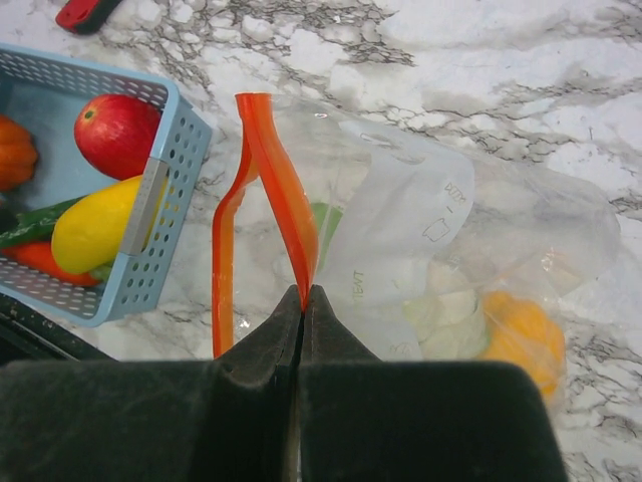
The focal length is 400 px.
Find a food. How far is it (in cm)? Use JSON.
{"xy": [114, 130], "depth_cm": 33.5}
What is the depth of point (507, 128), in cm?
33.6
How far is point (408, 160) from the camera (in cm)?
34.6
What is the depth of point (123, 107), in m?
0.341
